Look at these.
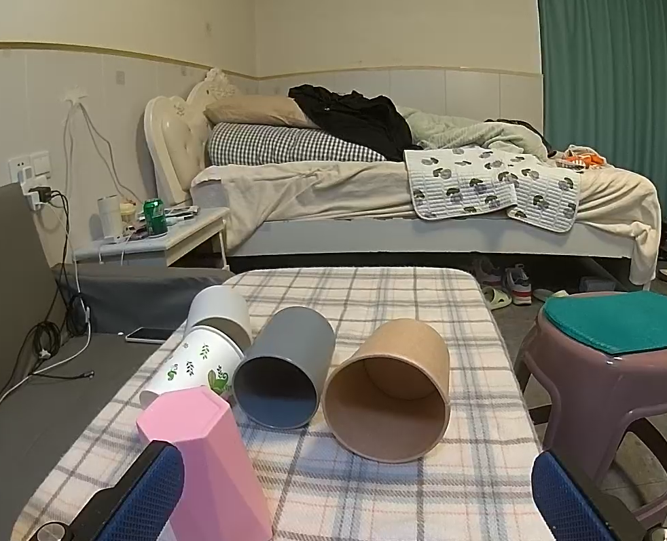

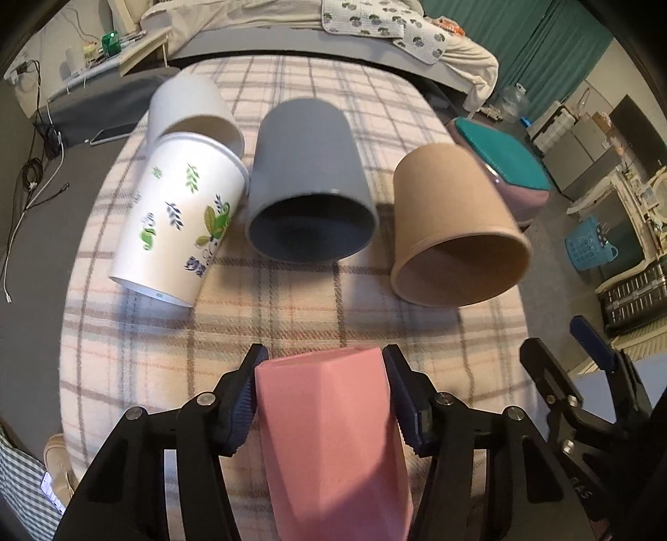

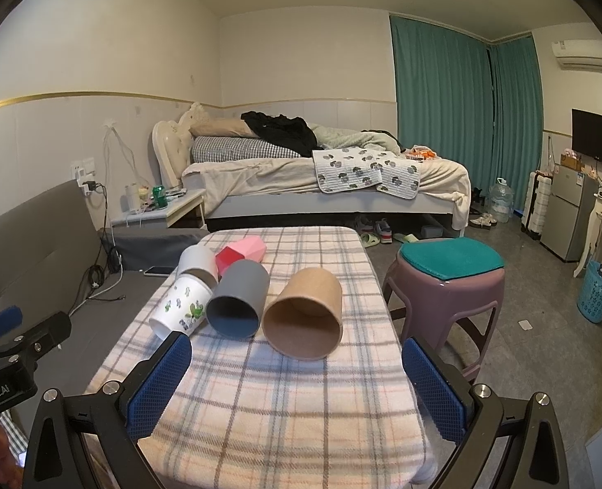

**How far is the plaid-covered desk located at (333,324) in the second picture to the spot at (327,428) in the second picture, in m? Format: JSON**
{"estimate_m": 0.08}

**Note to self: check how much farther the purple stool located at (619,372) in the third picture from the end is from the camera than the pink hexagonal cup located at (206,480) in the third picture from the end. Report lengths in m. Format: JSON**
{"estimate_m": 0.26}

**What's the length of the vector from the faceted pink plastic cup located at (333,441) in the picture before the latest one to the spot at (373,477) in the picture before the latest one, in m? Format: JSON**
{"estimate_m": 0.02}

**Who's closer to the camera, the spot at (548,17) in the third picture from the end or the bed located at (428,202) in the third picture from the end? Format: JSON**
{"estimate": "bed located at (428,202) in the third picture from the end"}

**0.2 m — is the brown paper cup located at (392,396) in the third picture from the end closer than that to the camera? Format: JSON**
{"estimate": false}

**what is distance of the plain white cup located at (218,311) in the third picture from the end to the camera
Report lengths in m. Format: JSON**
{"estimate_m": 0.39}

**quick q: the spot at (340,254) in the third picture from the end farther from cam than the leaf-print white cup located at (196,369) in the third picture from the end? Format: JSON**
{"estimate": true}

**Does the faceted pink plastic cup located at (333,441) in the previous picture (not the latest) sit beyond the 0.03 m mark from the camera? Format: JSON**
{"estimate": true}

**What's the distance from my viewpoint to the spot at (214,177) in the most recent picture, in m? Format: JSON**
{"estimate_m": 1.51}

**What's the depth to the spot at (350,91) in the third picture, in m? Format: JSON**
{"estimate_m": 2.54}

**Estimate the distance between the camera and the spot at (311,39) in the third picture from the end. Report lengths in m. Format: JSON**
{"estimate_m": 2.74}

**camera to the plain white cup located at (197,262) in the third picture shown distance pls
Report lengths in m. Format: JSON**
{"estimate_m": 0.36}

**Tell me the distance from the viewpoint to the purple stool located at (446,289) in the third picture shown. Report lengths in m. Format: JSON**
{"estimate_m": 0.47}

